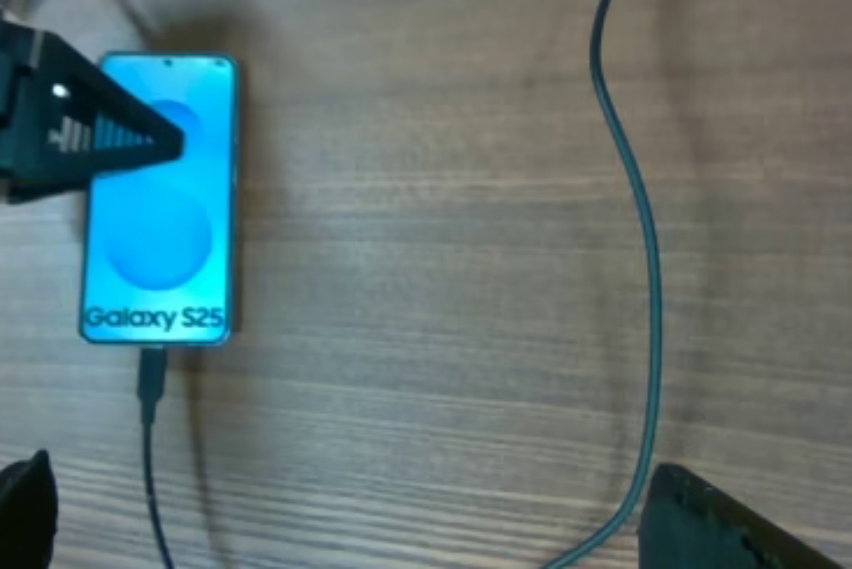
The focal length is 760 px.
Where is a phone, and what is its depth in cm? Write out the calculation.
Position in the image: (161, 210)
Edge pixels: (154, 345), (165, 57)
Size in pixels = √((165 - 154)² + (345 - 57)²) = 288 px
True size ≈ 13.9 cm
Depth = focal length · true size / size in pixels = 760 · 13.9 / 288 = 36.7 cm
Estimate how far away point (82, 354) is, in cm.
38.7
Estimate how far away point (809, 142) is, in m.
0.281
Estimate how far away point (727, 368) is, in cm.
27.6
